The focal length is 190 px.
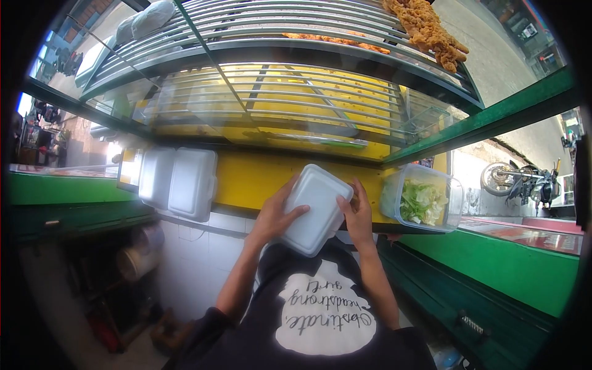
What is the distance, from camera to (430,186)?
435mm

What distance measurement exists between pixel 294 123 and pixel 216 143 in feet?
0.672

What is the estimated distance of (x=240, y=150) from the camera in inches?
17.89

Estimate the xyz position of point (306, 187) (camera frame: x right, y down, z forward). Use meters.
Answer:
(0.014, 0.012, 0.401)

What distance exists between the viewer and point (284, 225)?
0.376 m

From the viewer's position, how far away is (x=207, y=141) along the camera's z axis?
438mm

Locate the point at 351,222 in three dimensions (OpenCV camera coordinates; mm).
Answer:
(103, 81, 363)

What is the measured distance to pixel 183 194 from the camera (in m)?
0.418

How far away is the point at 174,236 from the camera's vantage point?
1224mm

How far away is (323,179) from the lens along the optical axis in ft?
1.334

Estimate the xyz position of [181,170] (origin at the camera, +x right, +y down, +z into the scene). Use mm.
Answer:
(-305, -30, 421)

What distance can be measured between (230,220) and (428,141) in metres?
1.381

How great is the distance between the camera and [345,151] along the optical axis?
0.439m

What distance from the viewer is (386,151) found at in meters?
0.433

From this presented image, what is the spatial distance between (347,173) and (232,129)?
12.24 inches

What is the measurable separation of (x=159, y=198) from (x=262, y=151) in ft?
1.027
